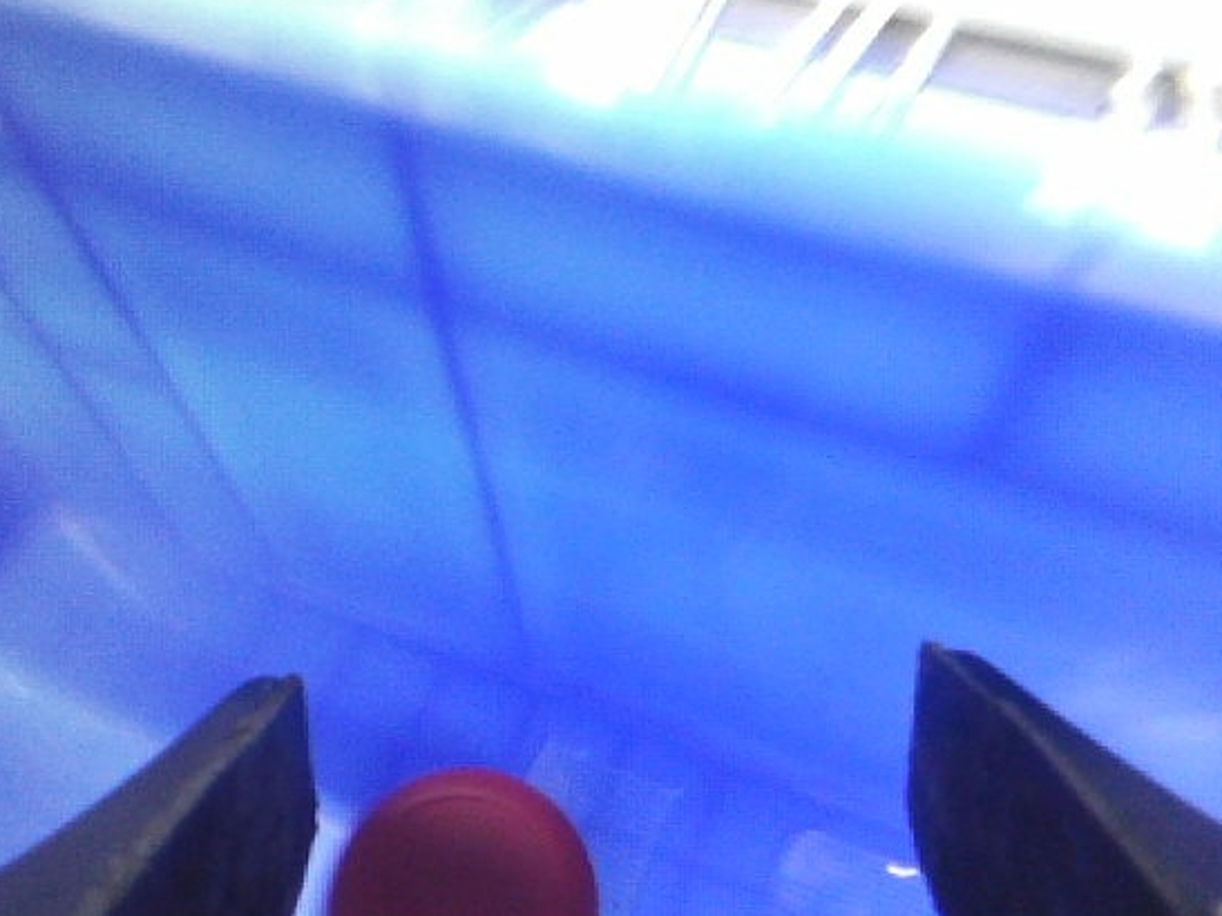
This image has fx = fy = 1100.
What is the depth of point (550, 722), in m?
0.248
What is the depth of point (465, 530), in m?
0.201
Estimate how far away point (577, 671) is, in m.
0.234
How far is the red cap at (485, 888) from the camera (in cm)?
15.7
